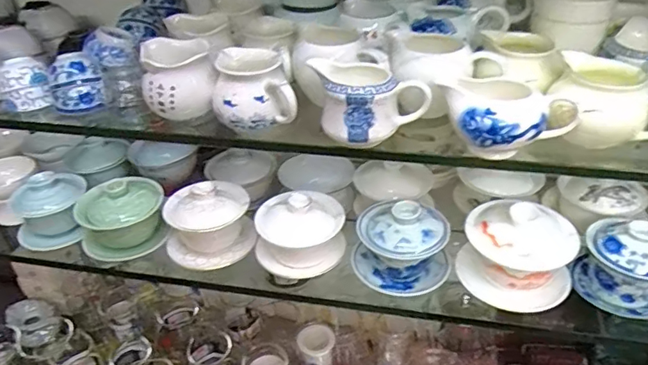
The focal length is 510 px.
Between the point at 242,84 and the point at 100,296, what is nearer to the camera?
the point at 242,84

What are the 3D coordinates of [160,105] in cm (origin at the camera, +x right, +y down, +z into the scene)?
(-15.8, -7.5, 49.6)

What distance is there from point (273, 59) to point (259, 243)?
0.208 meters

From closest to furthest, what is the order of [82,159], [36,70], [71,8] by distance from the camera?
[36,70]
[82,159]
[71,8]

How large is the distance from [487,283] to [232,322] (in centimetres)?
54.7

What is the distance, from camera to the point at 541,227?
1.604 ft

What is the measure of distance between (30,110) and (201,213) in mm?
217

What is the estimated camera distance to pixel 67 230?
61.2cm

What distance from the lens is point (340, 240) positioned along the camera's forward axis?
55.0 cm

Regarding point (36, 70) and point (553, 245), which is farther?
point (36, 70)

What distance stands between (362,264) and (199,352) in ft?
1.542

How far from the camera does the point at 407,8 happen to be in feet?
1.919

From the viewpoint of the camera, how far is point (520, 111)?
40.5 centimetres

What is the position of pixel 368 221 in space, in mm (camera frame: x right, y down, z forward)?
(47, 41, 542)

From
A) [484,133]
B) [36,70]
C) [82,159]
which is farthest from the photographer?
[82,159]

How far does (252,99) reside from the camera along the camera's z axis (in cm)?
46.8

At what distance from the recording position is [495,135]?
39.7 centimetres

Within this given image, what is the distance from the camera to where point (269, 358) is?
0.847 meters

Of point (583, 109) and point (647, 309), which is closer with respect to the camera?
point (583, 109)

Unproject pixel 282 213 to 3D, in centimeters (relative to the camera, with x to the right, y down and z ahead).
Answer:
(-4.5, 3.3, 54.4)

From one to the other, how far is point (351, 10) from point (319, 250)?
27.0 centimetres

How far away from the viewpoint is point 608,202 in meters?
0.549

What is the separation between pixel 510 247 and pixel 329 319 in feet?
1.593
